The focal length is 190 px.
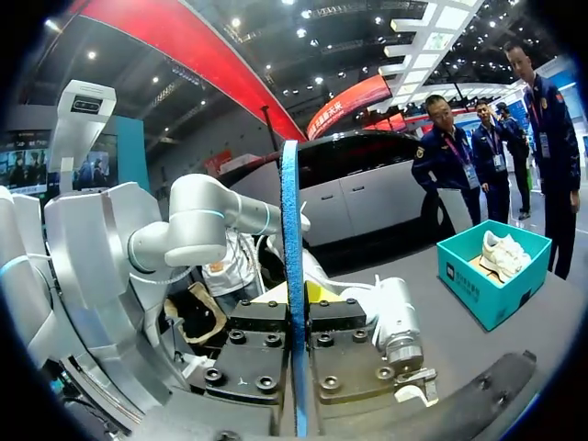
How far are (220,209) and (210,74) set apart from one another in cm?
558.2

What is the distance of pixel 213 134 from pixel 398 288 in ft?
21.05

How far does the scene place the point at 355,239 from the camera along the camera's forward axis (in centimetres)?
257.8

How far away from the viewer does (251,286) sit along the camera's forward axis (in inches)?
49.20

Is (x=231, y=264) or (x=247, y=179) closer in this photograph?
(x=231, y=264)

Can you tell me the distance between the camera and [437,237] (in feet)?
7.42

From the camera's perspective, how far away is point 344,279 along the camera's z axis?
0.89m

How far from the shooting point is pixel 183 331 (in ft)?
4.42

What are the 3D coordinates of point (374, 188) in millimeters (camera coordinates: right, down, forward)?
(1005, -299, 2424)

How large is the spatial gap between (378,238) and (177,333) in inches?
98.28

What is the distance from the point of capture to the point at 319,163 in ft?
8.60

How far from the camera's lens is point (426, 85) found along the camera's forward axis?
491.0 cm

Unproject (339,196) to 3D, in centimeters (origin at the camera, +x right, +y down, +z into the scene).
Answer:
(54.5, -20.2, 253.2)

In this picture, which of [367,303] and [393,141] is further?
[393,141]

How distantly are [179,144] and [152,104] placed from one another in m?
2.04

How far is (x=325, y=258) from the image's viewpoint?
272.1 cm

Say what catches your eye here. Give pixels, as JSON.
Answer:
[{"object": "insole", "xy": [292, 239]}]

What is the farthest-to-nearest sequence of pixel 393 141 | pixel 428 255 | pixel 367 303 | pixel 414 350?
pixel 393 141 > pixel 428 255 > pixel 367 303 > pixel 414 350
